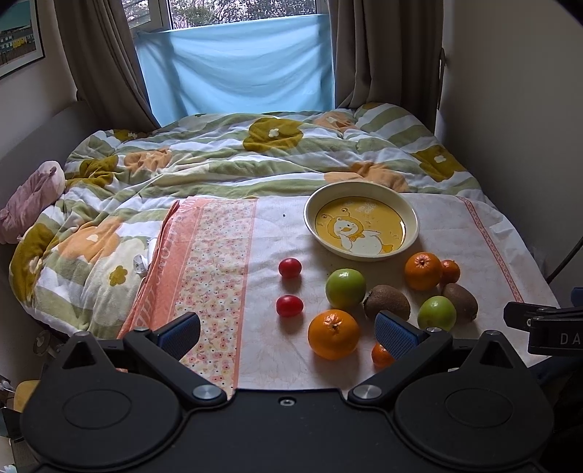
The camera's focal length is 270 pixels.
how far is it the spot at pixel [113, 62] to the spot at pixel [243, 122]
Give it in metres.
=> 0.924m.
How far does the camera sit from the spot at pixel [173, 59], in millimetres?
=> 1239mm.
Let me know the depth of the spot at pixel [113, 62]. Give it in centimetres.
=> 101.7cm.
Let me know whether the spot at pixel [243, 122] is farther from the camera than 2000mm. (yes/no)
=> No.
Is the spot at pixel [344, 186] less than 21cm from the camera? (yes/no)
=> No.
